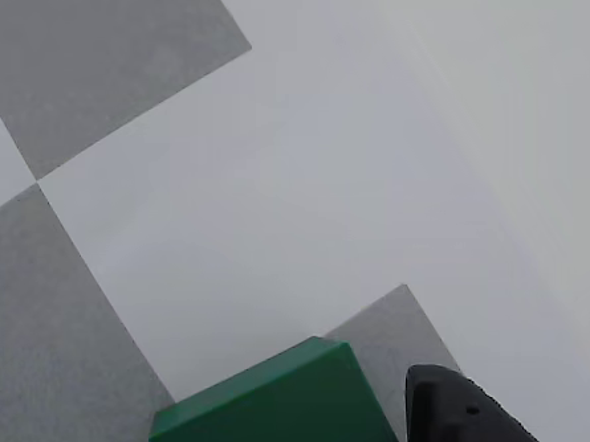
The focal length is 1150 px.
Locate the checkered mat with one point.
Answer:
[40, 322]

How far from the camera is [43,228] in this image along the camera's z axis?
198 mm

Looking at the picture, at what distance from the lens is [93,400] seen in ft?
0.643

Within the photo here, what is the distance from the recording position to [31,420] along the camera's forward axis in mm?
196

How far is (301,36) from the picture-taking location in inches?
7.87
